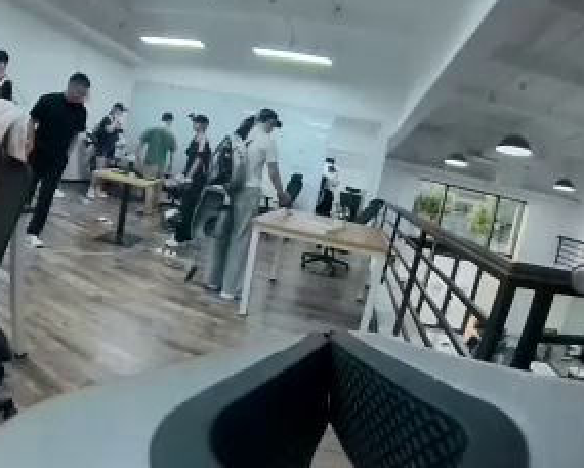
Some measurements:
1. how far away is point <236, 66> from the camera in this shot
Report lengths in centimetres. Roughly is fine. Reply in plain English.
From the viewpoint of this photo, point <236, 66> is 545 centimetres away.
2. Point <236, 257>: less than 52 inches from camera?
No
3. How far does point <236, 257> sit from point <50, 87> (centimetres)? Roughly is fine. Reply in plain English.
Straight-line distance, point <50, 87> to point <236, 257>: 491 centimetres.
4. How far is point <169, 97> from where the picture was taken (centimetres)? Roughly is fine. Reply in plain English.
The range from the camera to point <169, 97> is 570 centimetres.
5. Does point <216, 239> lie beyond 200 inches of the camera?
No
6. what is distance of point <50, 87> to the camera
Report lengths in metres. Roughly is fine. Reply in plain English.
Point <50, 87> lies at roughly 4.39 metres from the camera.
